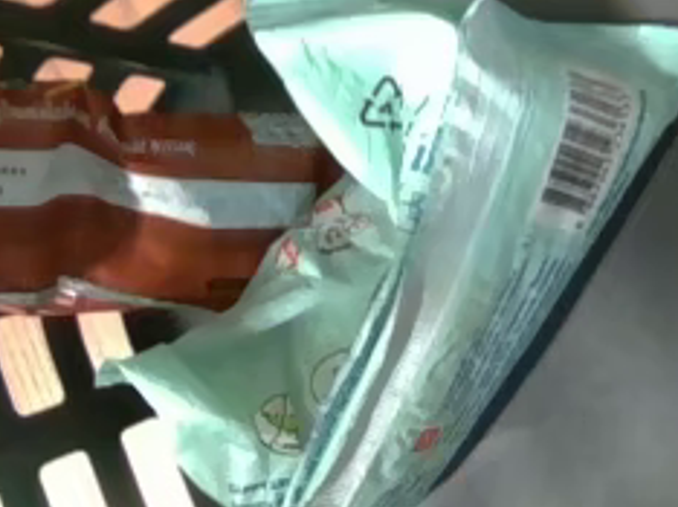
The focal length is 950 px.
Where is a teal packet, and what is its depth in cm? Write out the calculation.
Pixel: (488, 117)
Opposite edges: (198, 485), (498, 3)
Size in pixels = √((498 − 198)² + (485 − 3)²) = 568 px
Real size ≈ 9.9 cm
Distance = focal length × real size / size in pixels = 950 × 9.9 / 568 = 16.6 cm
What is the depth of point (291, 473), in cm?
16.2
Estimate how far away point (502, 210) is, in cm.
15.5
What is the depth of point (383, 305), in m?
0.153
